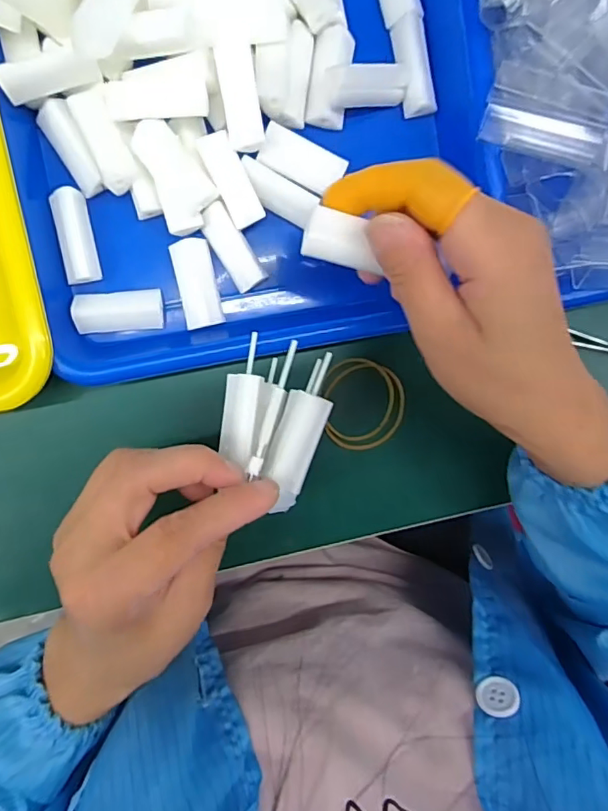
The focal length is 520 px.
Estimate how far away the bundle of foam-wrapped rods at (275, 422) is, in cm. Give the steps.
Endpoints: (327, 353), (272, 514)
Physical size ≈ 7.6 cm
Size in the image = √((327 − 272)² + (514 − 353)²) = 170 px
Depth = focal length × physical size ÷ size in the image = 520 × 7.6 ÷ 170 = 23.2 cm
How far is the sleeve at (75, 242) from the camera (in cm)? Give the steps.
Endpoints: (63, 186), (85, 284)
Physical size ≈ 5.2 cm
Size in the image = √((85 − 63)² + (284 − 186)²) = 100 px
Depth = focal length × physical size ÷ size in the image = 520 × 5.2 ÷ 100 = 27.0 cm
